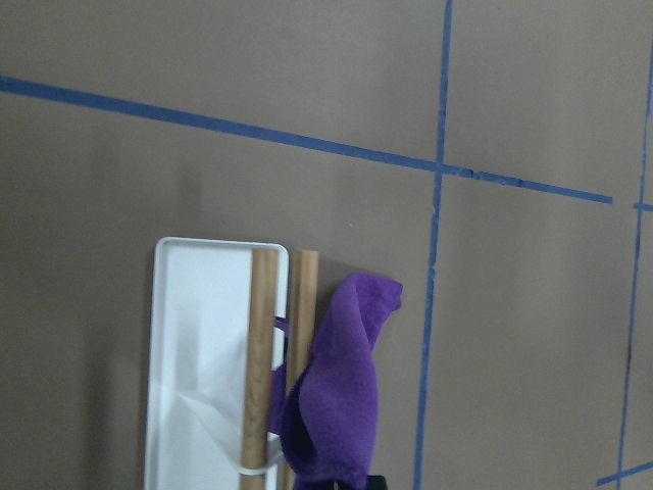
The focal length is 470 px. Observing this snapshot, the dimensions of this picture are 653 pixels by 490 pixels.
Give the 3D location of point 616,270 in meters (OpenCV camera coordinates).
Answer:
(0.415, 0.032, 0.678)

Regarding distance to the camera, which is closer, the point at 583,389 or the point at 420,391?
the point at 420,391

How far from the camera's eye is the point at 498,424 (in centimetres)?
56.7

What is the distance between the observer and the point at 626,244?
0.687 m

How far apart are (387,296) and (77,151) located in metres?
0.291

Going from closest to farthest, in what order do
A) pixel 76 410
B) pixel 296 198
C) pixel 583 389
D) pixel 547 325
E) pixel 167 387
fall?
pixel 76 410
pixel 167 387
pixel 296 198
pixel 547 325
pixel 583 389

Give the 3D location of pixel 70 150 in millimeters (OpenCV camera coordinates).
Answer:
(-179, -68, 331)

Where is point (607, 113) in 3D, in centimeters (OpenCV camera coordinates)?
(38.4, -18.3, 64.7)

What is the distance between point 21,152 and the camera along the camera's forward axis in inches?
12.49

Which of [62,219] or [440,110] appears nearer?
[62,219]

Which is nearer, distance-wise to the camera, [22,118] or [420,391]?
[22,118]

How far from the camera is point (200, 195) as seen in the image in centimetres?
37.8

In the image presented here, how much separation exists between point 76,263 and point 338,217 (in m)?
0.220

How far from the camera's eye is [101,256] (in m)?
0.345

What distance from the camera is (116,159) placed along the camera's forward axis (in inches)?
13.65

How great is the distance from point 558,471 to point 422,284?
1.169ft

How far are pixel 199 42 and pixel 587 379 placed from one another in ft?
2.090

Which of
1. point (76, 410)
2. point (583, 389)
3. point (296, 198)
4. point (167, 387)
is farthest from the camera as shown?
point (583, 389)

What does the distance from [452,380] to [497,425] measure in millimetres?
99

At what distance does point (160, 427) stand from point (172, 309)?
92 millimetres

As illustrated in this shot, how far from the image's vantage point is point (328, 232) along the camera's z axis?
0.438 m

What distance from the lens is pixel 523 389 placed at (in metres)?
0.588

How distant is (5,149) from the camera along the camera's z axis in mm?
313
